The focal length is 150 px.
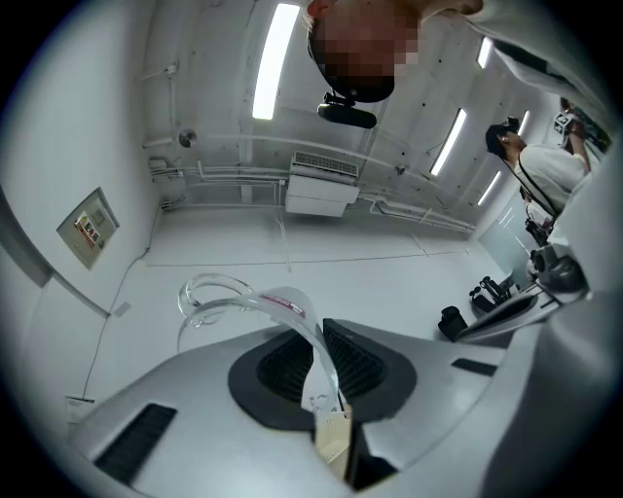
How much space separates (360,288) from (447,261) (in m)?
2.537

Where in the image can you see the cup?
[255,303]

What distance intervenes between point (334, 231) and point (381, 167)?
1728 millimetres

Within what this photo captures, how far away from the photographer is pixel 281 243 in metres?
1.823

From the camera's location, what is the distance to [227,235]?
1.693 metres

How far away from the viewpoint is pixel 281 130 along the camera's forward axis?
1.643 metres

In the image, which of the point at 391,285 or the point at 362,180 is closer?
the point at 391,285

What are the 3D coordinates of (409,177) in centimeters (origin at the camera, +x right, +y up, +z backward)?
(222.8, 167.6, -287.3)

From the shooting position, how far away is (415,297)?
1707mm

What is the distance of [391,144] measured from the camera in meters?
2.144

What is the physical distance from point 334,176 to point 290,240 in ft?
3.341

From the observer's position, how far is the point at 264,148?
1767mm

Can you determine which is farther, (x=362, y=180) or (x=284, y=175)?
(x=362, y=180)

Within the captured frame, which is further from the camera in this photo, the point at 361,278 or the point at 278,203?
the point at 278,203

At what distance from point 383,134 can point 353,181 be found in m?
1.193

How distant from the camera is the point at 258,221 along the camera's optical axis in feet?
6.535

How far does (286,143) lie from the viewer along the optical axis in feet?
5.908

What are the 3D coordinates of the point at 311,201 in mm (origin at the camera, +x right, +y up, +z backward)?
(-33, 647, -1943)
